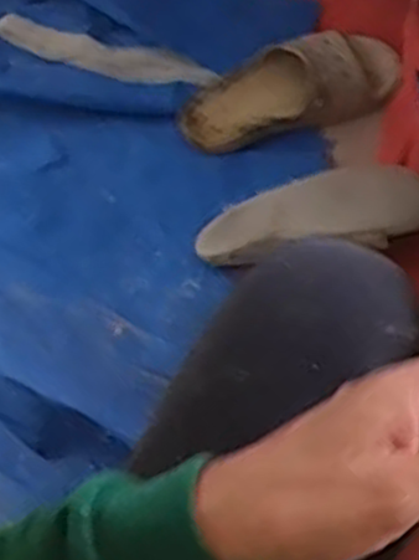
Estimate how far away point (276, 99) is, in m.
1.046
